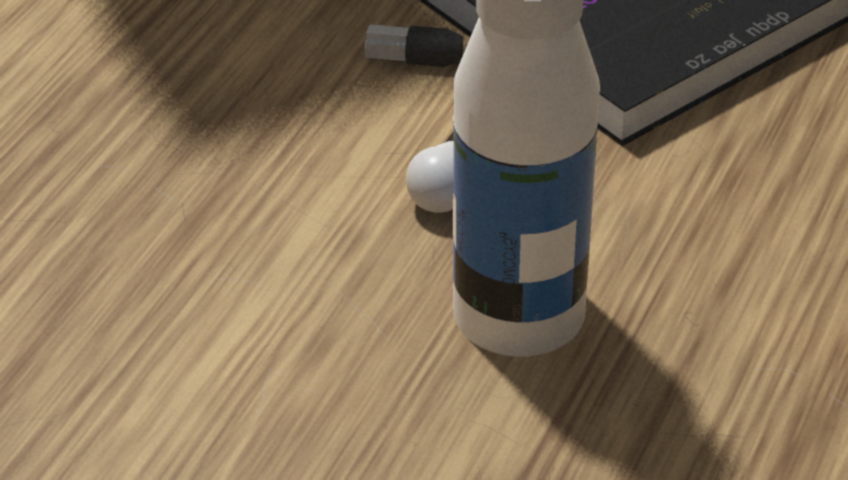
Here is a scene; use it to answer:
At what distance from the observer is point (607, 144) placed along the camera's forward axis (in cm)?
71.0

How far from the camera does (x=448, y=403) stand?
619 mm

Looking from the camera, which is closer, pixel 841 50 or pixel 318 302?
pixel 318 302

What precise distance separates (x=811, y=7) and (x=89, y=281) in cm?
28.2

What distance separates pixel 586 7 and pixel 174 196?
0.169 metres

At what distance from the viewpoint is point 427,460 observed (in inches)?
23.69

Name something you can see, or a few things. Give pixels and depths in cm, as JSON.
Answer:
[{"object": "plug", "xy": [414, 45], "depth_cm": 73.7}]

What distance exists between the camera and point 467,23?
75.8cm

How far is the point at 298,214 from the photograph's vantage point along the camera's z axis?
684 mm

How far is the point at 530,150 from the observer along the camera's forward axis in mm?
577

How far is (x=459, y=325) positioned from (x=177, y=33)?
0.189m

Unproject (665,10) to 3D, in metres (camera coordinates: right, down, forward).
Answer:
(0.088, -0.084, 0.741)

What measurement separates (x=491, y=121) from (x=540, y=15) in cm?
3.7

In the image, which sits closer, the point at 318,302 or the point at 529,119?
the point at 529,119

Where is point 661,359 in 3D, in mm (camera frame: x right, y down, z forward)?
(74, 37, 632)

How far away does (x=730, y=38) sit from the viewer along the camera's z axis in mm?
728

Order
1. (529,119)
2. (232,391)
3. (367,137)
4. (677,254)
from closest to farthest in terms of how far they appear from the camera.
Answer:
(529,119) < (232,391) < (677,254) < (367,137)

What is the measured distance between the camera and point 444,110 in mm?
725
